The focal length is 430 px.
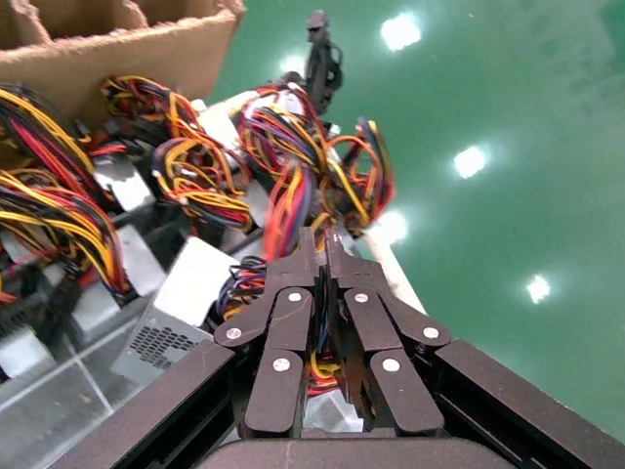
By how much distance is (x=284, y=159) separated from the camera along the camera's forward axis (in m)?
0.456

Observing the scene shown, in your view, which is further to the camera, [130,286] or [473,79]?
[473,79]

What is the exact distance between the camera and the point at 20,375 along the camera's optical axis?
324 mm

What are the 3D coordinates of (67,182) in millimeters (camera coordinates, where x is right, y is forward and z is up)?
(-190, 321, 41)

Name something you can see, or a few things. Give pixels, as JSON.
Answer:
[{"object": "vented box", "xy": [166, 313]}]

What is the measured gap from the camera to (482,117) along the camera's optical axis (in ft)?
8.394

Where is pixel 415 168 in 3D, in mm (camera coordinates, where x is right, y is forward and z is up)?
(512, 2161, 329)

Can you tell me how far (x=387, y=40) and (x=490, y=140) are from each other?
85.6 cm

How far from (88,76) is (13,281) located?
0.654 feet

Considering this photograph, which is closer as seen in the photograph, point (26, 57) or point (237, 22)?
point (26, 57)

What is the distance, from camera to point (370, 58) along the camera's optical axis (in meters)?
2.157

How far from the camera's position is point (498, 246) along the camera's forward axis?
93.52 inches

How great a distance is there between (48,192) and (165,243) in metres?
0.197

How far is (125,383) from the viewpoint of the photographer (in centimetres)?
46.1

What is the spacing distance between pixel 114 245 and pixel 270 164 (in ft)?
0.592

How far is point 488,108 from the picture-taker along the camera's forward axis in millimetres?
2611

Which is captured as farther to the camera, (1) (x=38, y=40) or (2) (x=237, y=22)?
(2) (x=237, y=22)

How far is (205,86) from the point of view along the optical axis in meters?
0.529
